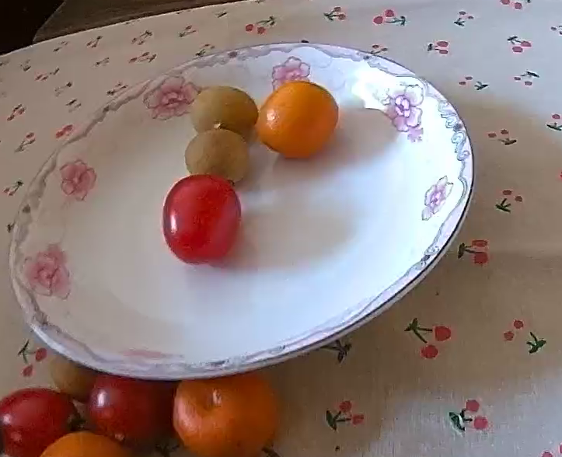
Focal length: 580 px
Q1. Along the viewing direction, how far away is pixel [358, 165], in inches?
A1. 9.7

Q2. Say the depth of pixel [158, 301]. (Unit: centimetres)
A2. 21.9

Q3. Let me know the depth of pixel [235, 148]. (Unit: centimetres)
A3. 24.1

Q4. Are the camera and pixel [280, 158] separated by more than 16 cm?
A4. Yep

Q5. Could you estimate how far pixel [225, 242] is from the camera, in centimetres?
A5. 21.6

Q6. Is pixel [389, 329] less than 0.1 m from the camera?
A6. Nope

